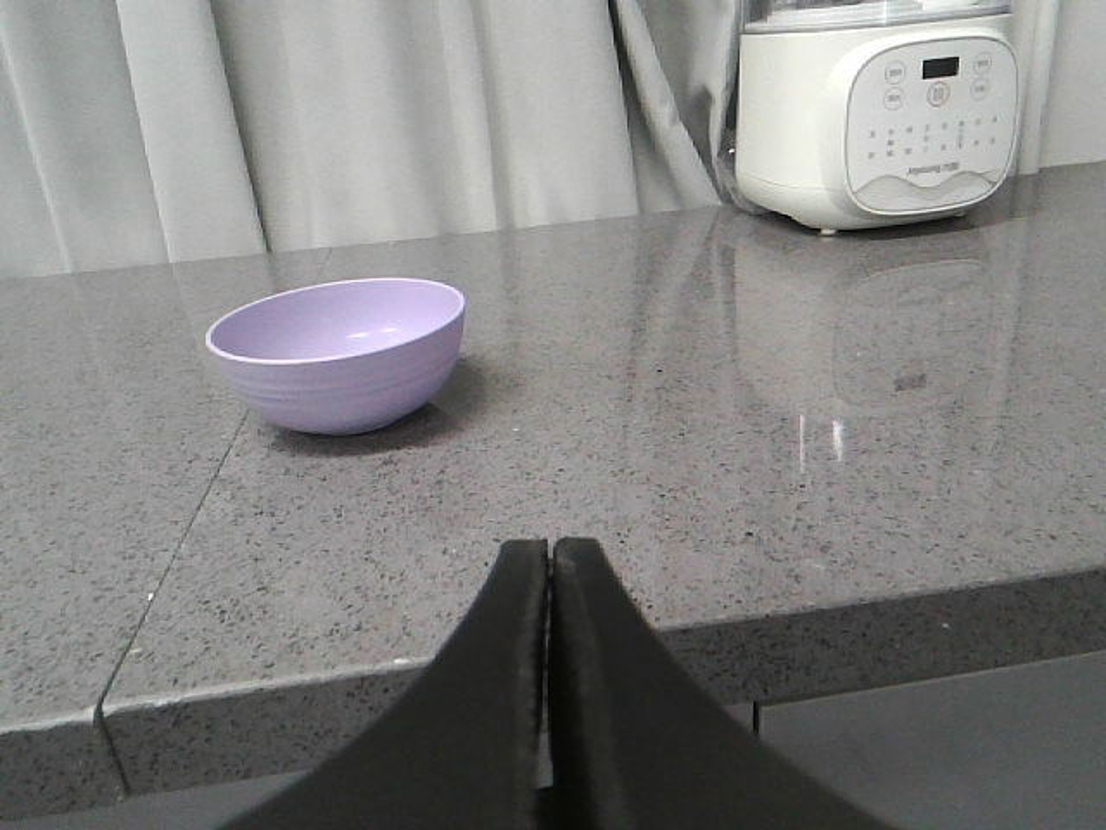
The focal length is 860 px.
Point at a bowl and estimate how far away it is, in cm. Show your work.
Position in the image: (336, 358)
Opposite edges: (215, 356), (457, 356)
Apparent size = 457 - 215 = 242 px
Physical size ≈ 11.6 cm
Distance = focal length * physical size / apparent size = 860 * 11.6 / 242 = 41.2 cm
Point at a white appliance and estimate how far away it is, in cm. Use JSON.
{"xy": [877, 104], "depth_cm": 66.9}
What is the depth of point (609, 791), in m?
0.063
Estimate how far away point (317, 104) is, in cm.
83.4
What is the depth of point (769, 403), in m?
0.450
